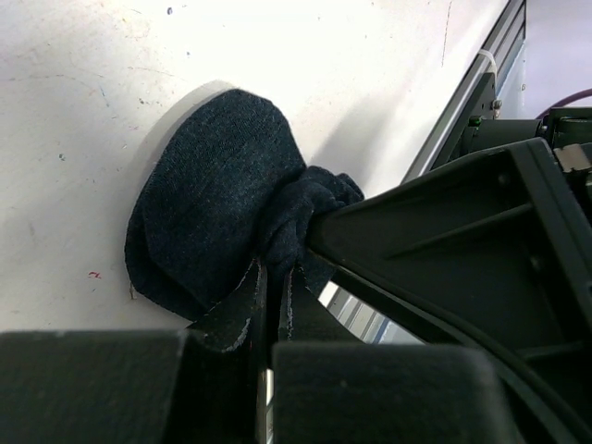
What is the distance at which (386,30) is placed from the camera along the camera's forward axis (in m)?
0.221

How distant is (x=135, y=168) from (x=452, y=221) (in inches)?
4.21

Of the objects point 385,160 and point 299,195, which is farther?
point 385,160

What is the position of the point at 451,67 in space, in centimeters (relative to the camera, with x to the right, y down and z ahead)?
(14.0, -14.0, 32.0)

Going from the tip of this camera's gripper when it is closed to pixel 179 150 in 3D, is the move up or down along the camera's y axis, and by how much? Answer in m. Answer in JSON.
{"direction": "up", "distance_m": 0.043}

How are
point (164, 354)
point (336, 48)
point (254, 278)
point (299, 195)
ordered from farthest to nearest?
point (336, 48) → point (299, 195) → point (254, 278) → point (164, 354)

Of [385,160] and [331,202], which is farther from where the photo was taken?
[385,160]

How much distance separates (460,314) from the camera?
0.110 meters

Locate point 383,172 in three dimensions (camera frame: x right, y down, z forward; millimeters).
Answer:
(62, -36, 251)

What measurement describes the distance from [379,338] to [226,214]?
191 millimetres

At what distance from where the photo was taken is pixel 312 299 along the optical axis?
101mm

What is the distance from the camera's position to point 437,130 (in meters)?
0.319

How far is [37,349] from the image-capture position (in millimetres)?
34

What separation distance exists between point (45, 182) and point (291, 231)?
0.081 m

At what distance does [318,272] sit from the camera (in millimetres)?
157

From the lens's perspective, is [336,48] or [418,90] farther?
[418,90]

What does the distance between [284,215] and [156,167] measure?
5.0 cm

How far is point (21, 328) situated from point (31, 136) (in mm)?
52

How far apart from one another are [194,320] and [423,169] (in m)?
0.233

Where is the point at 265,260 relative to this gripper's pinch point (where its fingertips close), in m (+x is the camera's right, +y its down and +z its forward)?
(-0.005, -0.004, -0.012)

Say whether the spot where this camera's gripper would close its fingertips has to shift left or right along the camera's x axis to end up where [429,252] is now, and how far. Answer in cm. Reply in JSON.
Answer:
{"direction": "right", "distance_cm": 5.1}

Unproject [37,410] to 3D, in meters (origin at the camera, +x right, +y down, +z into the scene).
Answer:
(-0.022, 0.016, 0.030)

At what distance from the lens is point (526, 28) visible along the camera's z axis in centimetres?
51.2

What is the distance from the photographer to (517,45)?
0.499 meters

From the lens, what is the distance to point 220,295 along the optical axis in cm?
14.3

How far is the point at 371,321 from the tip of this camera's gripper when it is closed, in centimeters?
14.8

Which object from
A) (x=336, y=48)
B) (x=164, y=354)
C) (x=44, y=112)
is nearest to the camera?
(x=164, y=354)
